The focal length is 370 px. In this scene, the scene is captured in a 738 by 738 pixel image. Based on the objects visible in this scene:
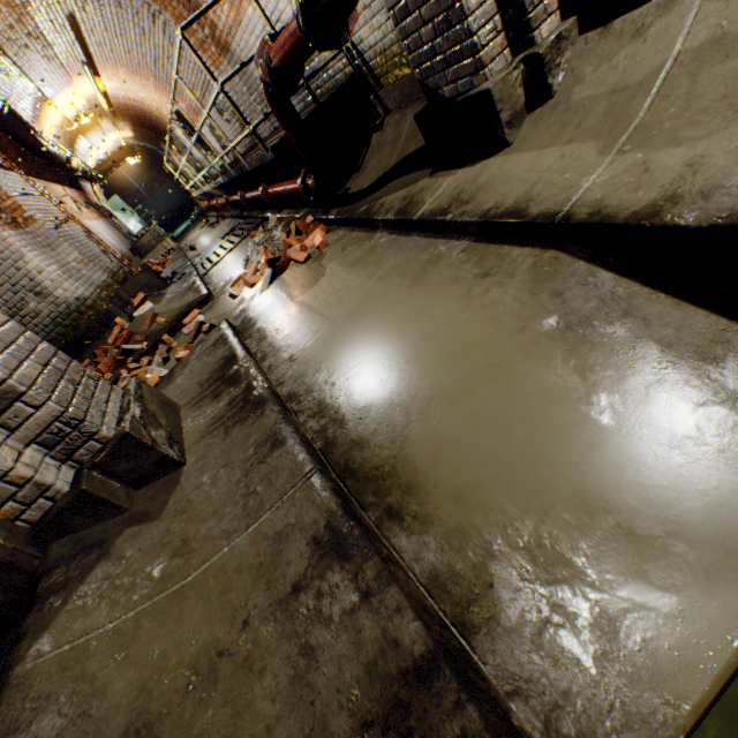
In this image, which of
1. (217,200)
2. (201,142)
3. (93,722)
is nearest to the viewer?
(93,722)

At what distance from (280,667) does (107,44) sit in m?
12.8

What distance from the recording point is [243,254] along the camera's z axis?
6.37 m

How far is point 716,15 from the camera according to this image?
1711 millimetres

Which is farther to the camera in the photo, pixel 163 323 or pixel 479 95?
pixel 163 323

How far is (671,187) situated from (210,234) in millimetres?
11788

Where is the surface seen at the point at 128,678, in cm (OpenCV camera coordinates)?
(-83, 108, 128)

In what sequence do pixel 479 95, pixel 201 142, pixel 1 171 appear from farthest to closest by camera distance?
pixel 201 142 > pixel 1 171 > pixel 479 95

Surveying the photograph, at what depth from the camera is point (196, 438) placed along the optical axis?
7.95 ft

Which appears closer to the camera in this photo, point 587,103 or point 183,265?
point 587,103

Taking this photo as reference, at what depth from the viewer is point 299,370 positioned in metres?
2.61

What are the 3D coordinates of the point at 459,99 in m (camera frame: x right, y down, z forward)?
(0.63, -1.86, 2.55)

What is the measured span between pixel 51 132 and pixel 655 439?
16.3 meters

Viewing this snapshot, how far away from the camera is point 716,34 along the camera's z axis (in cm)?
170

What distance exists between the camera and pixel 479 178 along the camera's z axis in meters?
2.61

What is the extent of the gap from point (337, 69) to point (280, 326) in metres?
3.60

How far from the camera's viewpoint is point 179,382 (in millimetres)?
3320

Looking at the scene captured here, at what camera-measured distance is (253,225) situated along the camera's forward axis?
7461mm

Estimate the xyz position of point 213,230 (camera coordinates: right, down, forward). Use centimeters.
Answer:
(-478, -429, 1138)

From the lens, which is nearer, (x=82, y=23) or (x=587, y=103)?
(x=587, y=103)

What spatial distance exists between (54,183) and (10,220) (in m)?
7.30

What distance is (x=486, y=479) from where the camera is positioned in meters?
1.45

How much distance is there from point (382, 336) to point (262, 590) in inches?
57.6
